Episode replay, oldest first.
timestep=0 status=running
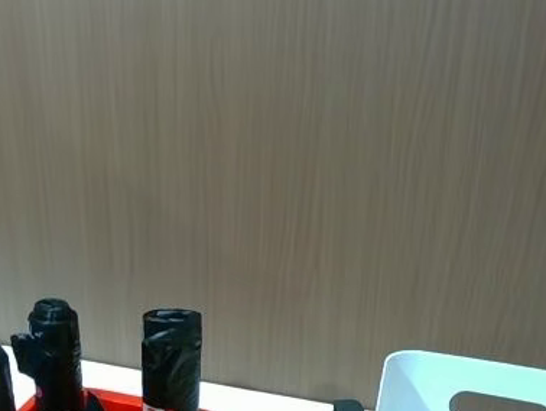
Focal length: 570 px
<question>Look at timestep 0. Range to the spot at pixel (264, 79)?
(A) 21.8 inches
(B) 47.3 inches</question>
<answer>A</answer>
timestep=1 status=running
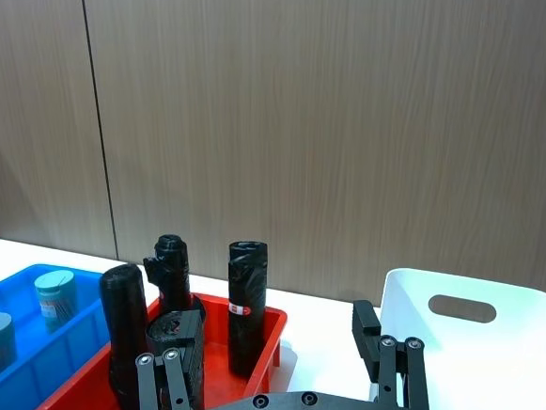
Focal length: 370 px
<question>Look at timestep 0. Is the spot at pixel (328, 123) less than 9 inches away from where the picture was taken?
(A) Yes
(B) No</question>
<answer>B</answer>
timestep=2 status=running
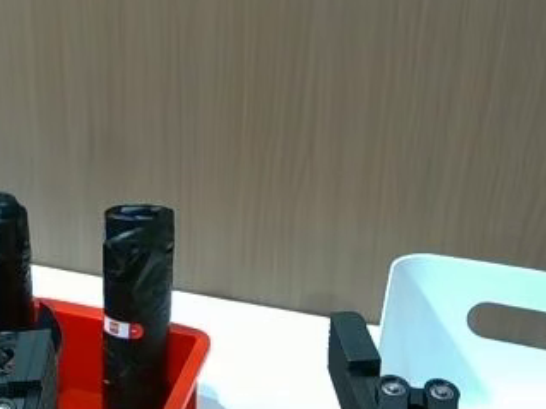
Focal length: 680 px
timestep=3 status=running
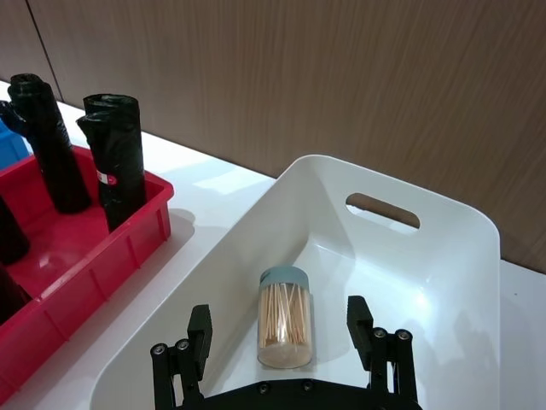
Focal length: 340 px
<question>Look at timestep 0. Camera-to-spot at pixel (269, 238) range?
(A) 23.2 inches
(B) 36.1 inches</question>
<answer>A</answer>
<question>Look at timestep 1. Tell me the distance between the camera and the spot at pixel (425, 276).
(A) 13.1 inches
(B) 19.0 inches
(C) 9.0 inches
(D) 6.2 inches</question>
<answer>B</answer>
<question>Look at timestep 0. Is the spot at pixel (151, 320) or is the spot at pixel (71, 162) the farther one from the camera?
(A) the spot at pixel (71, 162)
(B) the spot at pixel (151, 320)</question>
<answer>A</answer>
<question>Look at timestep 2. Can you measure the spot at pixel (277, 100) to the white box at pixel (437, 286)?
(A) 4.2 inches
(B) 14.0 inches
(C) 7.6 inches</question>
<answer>C</answer>
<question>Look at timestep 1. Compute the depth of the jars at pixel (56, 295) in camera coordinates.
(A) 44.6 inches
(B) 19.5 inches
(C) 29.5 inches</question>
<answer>B</answer>
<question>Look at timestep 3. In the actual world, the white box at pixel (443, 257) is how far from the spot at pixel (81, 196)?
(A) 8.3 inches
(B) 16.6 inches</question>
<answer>B</answer>
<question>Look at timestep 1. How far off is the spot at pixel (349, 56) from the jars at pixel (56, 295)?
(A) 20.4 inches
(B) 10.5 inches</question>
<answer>A</answer>
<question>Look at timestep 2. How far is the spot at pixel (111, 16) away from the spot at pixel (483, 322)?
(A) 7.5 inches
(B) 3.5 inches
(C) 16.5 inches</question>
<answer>C</answer>
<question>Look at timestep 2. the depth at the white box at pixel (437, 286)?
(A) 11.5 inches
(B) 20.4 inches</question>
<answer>B</answer>
